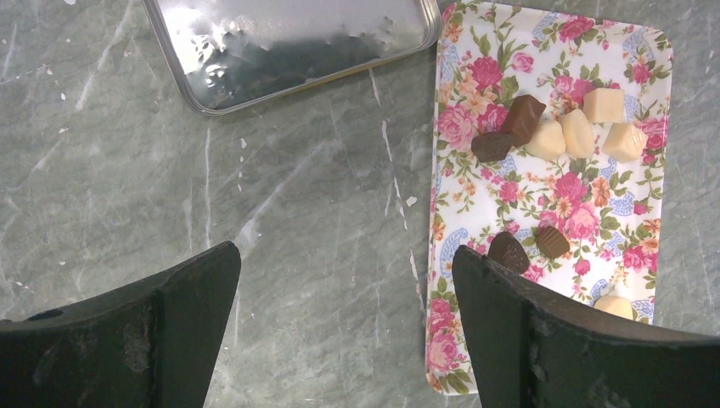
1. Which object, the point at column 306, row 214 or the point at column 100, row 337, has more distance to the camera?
the point at column 306, row 214
